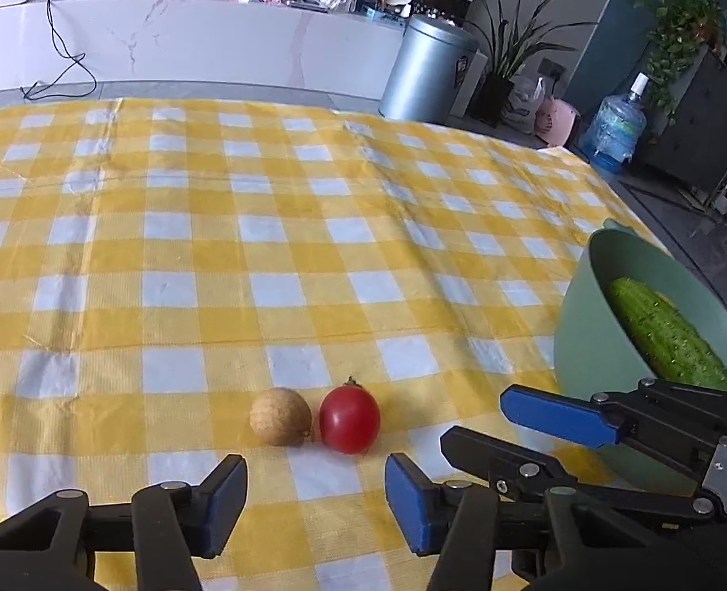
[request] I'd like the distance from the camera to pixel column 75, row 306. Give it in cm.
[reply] Roughly 21.8 cm.
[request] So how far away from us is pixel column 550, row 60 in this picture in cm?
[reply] Roughly 213.9 cm.
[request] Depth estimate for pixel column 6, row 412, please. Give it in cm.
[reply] Roughly 16.2 cm.
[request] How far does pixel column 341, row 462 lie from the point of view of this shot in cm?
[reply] Roughly 20.6 cm.
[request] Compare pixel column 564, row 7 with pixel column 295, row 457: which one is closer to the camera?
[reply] Pixel column 295, row 457.
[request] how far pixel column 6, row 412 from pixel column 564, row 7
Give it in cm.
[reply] Roughly 255.9 cm.
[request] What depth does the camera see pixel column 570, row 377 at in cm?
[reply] Roughly 26.1 cm.
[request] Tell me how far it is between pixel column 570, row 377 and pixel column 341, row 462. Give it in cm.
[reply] Roughly 14.7 cm.
